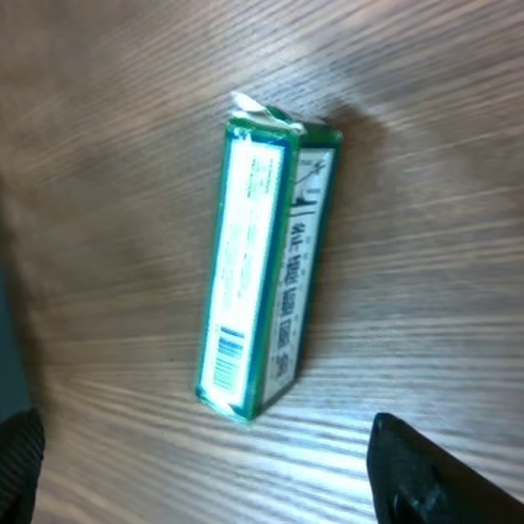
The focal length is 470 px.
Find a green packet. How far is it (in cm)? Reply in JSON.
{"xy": [283, 146], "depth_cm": 13.0}
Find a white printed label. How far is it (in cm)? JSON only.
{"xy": [315, 168], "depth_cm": 14.3}
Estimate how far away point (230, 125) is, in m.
0.138
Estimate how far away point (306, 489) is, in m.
0.186
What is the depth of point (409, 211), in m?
0.142
